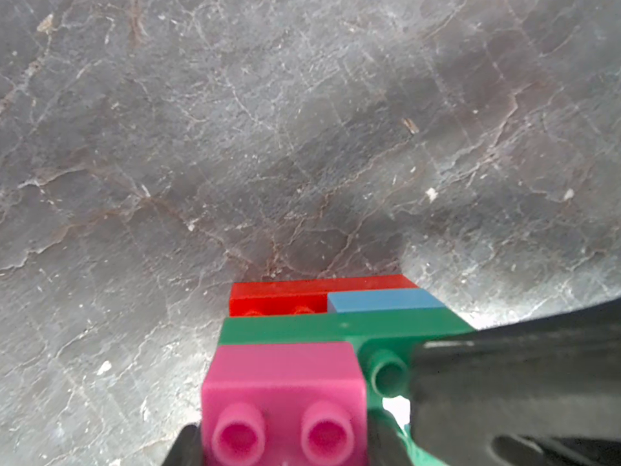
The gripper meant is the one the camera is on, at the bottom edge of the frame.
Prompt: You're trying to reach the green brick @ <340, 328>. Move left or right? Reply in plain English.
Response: Compared with the jaws, the green brick @ <340, 328> is off to the right.

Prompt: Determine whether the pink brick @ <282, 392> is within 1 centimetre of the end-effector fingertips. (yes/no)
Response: No

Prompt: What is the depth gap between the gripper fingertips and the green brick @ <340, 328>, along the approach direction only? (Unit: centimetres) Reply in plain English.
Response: Moving straight along its axis, the tool tip reaches the level of the green brick @ <340, 328> after 2.4 centimetres.

